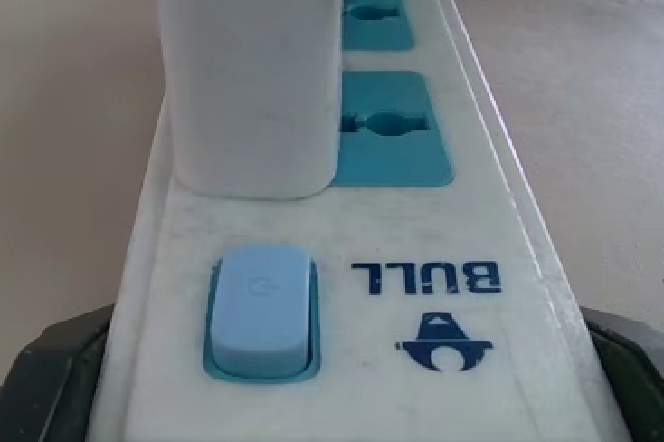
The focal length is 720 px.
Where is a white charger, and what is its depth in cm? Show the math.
Pixel: (239, 17)
Edges: (158, 17), (339, 17)
Size in the image = 339 − 158 = 181 px
Real size ≈ 2.2 cm
Distance from the camera = focal length × real size / size in the image = 720 × 2.2 / 181 = 8.8 cm
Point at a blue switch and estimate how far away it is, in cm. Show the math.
Pixel: (261, 316)
Edges: (208, 313), (313, 313)
Size in the image = 313 − 208 = 105 px
Real size ≈ 1.2 cm
Distance from the camera = focal length × real size / size in the image = 720 × 1.2 / 105 = 8.2 cm
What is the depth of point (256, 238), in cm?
9.5
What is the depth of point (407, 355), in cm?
8.1
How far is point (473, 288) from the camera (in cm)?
8.8
